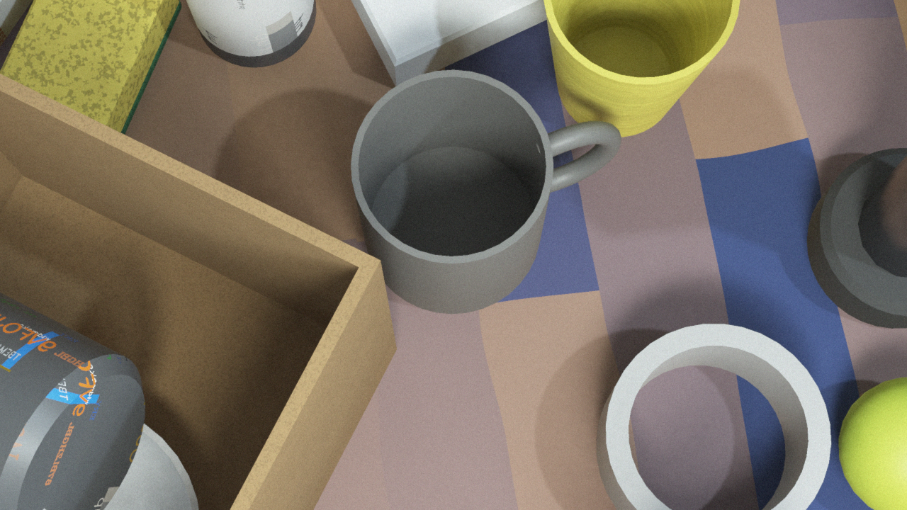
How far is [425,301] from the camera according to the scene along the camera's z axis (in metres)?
0.721

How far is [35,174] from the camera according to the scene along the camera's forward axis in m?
0.731

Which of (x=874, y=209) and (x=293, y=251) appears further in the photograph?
(x=874, y=209)

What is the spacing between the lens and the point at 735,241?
0.747 m

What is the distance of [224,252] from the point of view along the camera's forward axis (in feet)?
2.225

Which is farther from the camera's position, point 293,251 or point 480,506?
point 480,506

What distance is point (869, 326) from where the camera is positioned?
2.418ft

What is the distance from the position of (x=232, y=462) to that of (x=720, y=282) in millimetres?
238

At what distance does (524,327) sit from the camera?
0.737m

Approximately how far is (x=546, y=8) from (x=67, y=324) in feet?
0.864

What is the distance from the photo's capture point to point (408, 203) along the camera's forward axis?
0.747 meters

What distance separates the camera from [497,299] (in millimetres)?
734

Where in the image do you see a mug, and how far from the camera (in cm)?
(462,186), 74.9 cm

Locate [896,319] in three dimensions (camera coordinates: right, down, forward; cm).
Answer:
(19.8, 2.9, 71.6)

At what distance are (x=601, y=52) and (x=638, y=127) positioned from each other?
0.152ft

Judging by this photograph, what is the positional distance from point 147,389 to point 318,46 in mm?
183

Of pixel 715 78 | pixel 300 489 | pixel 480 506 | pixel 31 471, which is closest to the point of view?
pixel 31 471

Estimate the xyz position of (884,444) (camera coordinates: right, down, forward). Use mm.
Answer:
(180, 79, 671)
